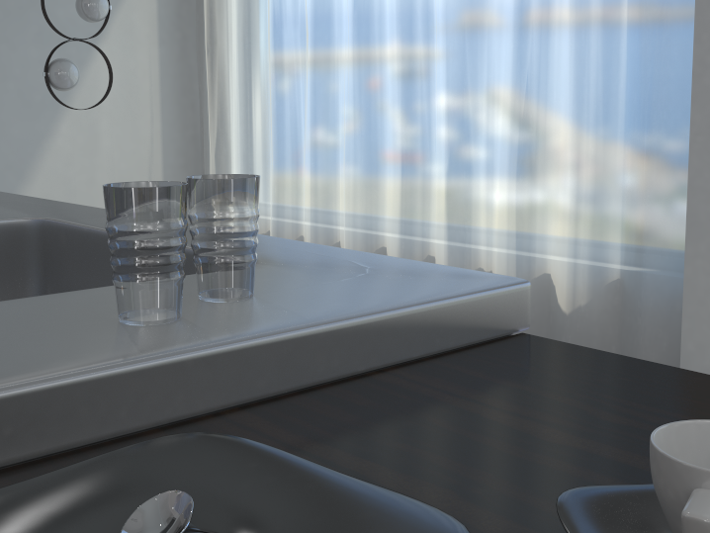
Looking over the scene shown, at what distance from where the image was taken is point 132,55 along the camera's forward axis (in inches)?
203

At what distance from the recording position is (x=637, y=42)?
3.12 m

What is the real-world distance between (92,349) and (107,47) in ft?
15.5

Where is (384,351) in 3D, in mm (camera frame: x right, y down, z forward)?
(27, 78, 813)

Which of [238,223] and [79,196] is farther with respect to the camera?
[79,196]

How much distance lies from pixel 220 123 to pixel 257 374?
4625mm

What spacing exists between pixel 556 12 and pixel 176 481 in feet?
10.7

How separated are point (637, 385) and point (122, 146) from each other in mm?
4777

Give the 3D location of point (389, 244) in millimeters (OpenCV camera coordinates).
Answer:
(164, -106, 4230)

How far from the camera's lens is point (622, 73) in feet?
10.6

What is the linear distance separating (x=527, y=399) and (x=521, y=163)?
2919mm

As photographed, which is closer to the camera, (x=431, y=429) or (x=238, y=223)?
(x=431, y=429)

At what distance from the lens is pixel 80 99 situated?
4.97 metres

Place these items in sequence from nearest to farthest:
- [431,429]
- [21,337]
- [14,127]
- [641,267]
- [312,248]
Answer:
[431,429], [21,337], [312,248], [641,267], [14,127]

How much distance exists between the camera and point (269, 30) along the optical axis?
15.3 feet

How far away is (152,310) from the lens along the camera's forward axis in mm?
741

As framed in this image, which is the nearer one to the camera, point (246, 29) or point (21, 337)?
point (21, 337)

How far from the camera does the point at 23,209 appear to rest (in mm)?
1711

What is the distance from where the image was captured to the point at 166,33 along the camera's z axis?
5.28 m

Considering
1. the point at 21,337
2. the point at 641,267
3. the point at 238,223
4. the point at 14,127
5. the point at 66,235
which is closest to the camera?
the point at 21,337

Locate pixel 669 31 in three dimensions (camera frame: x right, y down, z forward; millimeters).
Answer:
(1085, -811, 3006)

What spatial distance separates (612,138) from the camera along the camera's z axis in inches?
129

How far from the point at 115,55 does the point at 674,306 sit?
3473mm
